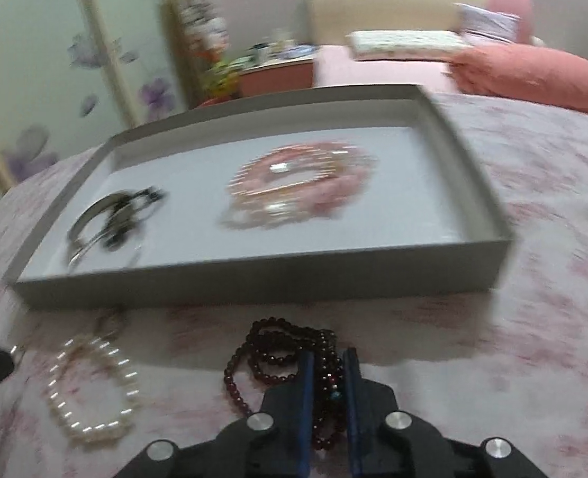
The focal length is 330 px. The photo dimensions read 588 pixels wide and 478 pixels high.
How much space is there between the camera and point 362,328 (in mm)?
137

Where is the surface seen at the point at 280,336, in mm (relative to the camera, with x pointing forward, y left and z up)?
(137, 6, -42)

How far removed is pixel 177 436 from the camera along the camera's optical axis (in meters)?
0.114

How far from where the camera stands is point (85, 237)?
24.2 cm

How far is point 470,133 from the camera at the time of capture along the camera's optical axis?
0.252 metres

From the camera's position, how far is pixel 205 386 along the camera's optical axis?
5.12 inches

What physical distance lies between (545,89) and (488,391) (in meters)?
1.176

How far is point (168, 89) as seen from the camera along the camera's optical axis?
1.804 m

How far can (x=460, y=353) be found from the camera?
0.118m

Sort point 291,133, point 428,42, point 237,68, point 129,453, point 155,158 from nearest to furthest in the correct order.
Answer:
point 129,453, point 291,133, point 155,158, point 428,42, point 237,68

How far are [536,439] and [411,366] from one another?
0.064 metres

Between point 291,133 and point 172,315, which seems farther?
point 291,133

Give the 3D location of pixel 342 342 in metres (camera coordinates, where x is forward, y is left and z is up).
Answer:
(0.135, -0.021, -0.044)

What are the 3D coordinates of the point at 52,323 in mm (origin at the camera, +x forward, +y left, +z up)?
(179, 174, -52)

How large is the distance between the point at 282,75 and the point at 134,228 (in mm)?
1823

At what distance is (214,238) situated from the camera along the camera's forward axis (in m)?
0.201

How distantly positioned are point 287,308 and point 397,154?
5.99 inches

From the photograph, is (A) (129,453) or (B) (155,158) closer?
(A) (129,453)

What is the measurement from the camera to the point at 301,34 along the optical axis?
1866 mm

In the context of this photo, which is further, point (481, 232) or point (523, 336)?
point (481, 232)

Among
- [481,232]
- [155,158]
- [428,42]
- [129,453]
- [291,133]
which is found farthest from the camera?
[428,42]

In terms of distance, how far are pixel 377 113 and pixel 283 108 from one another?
0.086m

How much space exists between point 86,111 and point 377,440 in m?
1.568
